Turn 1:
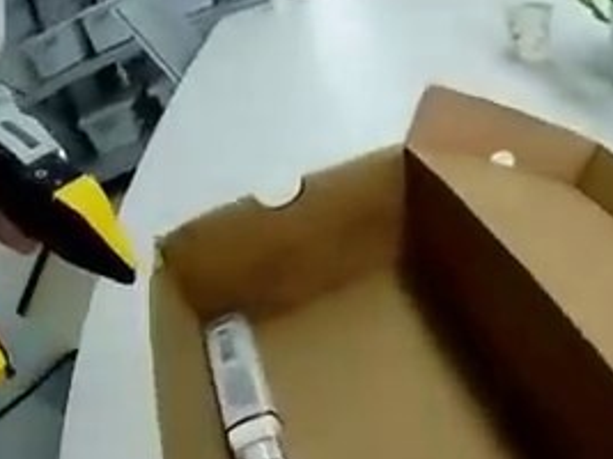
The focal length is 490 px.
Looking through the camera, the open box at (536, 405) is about 18.9 cm away.
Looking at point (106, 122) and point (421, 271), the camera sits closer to point (421, 271).
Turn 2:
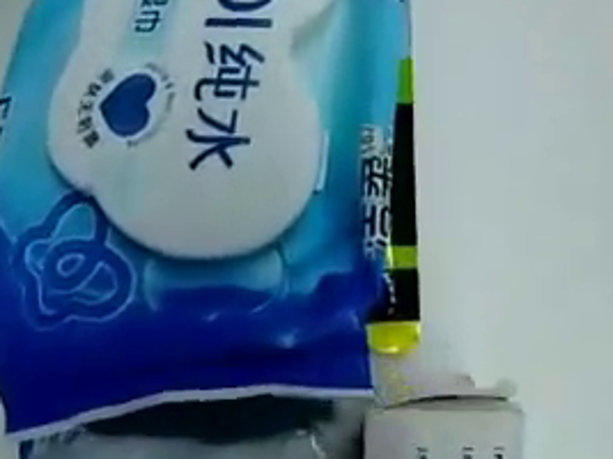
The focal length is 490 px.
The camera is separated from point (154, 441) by 9.3 cm.
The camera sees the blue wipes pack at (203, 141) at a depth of 11.0 cm.
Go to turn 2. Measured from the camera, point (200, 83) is 11.2 cm away.
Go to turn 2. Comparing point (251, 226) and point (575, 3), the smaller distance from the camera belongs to point (251, 226).
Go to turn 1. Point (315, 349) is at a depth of 28.0 cm.
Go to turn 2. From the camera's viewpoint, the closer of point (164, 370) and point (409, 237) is point (164, 370).
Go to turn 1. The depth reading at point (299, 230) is 28.4 cm.
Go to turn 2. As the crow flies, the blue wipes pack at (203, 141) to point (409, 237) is 6.5 cm.
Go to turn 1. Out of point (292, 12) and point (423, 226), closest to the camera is point (423, 226).
